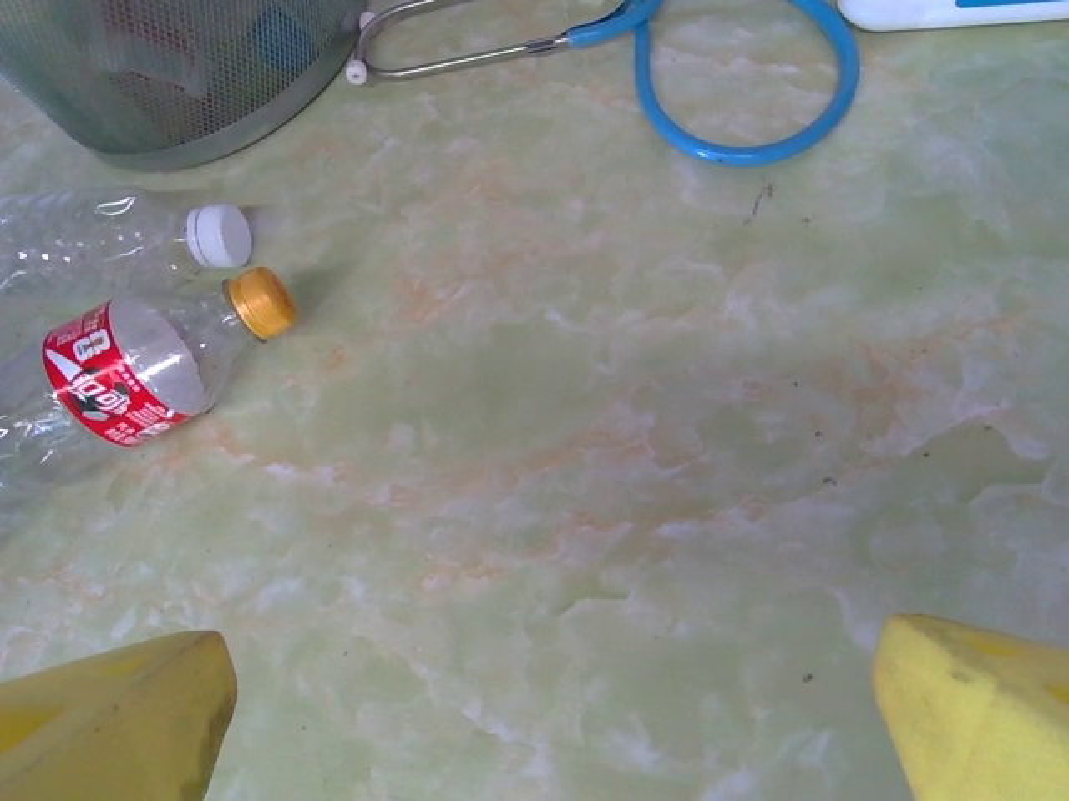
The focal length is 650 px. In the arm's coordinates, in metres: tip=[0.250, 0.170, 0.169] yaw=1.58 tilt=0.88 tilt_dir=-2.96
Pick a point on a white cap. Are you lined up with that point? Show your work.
White cap: at (217, 229)
Spot straight below the gripper: (642, 681)
Gap right in the image ≈ -0.190 m
Gap up in the image ≈ 0.211 m
Image right, in the arm's axes = (cos(yaw), sin(yaw)) = (cos(1.58), sin(1.58)) = (-0.009, 1.000)
Image up, in the arm's axes = (-sin(yaw), cos(yaw)) = (-1.000, -0.009)
Move = gap right × image right + gap up × image up = -0.190 × (-0.009, 1.000) + 0.211 × (-1.000, -0.009) = (-0.209, -0.192) m
Target = tip + move = (0.250, 0.170) + (-0.209, -0.192) = (0.041, -0.022) m
Distance to move = √((-0.209)² + (-0.192)²) = 0.284 m
Lined up (within 0.02 m)? 0.284 ≥ 0.02, so no
